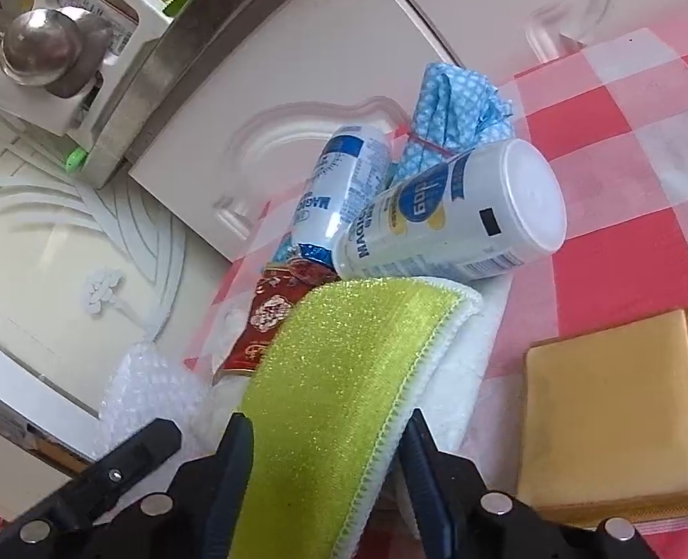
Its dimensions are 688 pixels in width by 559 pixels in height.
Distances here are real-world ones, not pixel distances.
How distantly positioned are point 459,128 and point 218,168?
0.327 m

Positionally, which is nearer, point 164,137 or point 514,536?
point 514,536

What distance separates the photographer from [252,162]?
0.429 metres

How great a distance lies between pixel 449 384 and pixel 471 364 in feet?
0.038

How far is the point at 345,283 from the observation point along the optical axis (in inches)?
5.64

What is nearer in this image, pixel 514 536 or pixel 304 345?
pixel 514 536

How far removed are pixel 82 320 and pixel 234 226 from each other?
24.5 cm

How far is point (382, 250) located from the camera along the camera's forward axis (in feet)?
0.479

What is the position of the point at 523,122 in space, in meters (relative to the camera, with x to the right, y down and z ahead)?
(0.108, -0.095, 0.226)

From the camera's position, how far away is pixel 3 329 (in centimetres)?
40.3

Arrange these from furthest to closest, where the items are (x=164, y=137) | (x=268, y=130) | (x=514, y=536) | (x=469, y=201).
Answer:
(x=164, y=137) > (x=268, y=130) > (x=469, y=201) > (x=514, y=536)

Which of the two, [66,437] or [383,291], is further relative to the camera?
[66,437]

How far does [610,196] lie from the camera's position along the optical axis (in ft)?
0.492

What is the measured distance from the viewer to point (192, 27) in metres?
0.291

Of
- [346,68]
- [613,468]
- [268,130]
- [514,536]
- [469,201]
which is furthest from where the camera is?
[268,130]

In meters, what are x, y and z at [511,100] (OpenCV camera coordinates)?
(0.112, -0.121, 0.252)

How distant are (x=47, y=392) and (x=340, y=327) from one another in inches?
18.06

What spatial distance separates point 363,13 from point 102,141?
13.06 inches

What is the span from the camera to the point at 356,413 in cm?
11.3

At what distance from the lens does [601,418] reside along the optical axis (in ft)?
0.312

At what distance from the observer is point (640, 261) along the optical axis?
12.4cm

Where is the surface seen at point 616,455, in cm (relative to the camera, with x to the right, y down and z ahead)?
(7.1, 4.3, 8.6)

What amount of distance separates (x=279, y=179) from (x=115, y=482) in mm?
351
